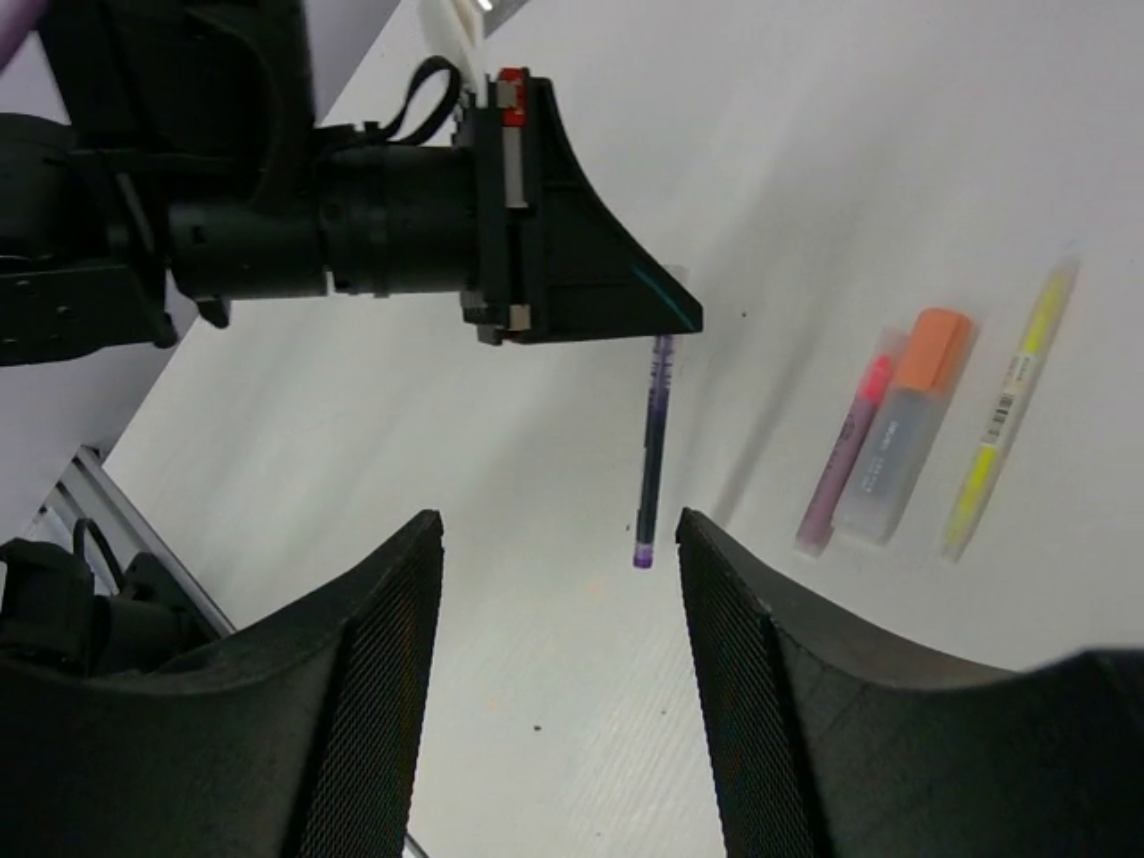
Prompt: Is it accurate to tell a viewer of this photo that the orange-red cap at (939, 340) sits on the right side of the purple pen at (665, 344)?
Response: yes

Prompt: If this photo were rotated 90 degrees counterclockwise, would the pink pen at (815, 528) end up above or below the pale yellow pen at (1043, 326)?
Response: below

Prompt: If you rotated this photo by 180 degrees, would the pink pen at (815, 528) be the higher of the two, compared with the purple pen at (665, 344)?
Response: yes

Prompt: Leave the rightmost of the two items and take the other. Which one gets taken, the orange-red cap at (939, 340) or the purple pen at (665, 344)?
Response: the purple pen

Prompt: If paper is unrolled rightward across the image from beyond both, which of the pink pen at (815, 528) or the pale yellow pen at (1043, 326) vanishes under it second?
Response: the pale yellow pen

